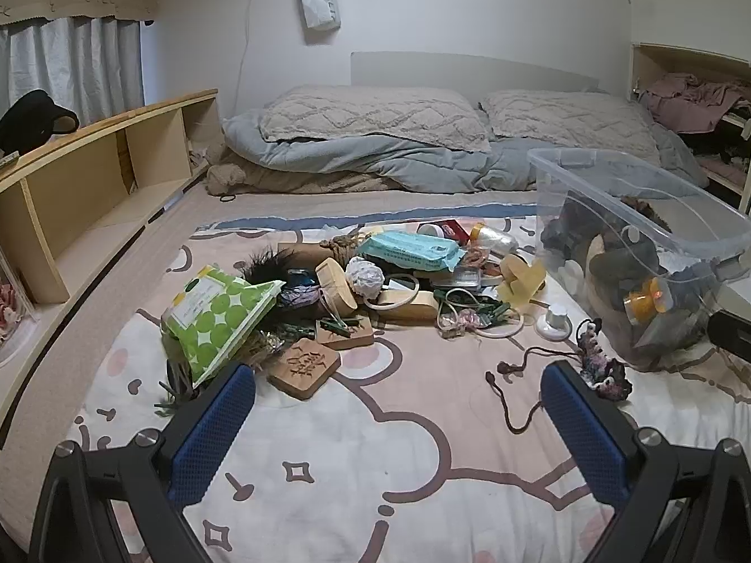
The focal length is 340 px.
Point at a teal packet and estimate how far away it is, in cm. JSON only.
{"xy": [409, 250], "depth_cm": 47.5}
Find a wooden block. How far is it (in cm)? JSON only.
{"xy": [303, 368], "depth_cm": 38.2}
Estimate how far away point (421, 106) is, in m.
0.95
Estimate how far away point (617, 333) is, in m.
0.41
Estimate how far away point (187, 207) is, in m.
0.82
